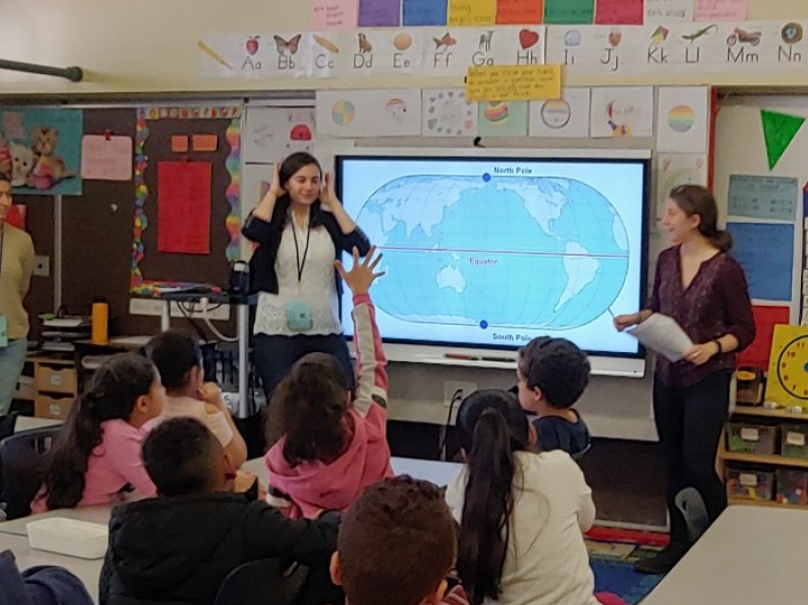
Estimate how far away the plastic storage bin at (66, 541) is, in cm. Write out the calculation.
Edges: (26, 530), (107, 543)
Real size ≈ 17.5 cm
Apparent size = √((107 − 26)² + (543 − 530)²) = 82 px
Focal length ≈ 1270 px
Depth = focal length × real size / apparent size = 1270 × 17.5 / 82 = 271.0 cm
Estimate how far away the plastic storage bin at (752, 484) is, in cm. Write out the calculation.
Edges: (724, 480), (774, 484)
Real size ≈ 20.3 cm
Apparent size = √((774 − 724)² + (484 − 480)²) = 50 px
Depth = focal length × real size / apparent size = 1270 × 20.3 / 50 = 515.6 cm
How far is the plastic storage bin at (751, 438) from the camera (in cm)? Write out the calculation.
Edges: (725, 435), (777, 441)
Real size ≈ 21.3 cm
Apparent size = √((777 − 725)² + (441 − 435)²) = 52 px
Depth = focal length × real size / apparent size = 1270 × 21.3 / 52 = 520.2 cm
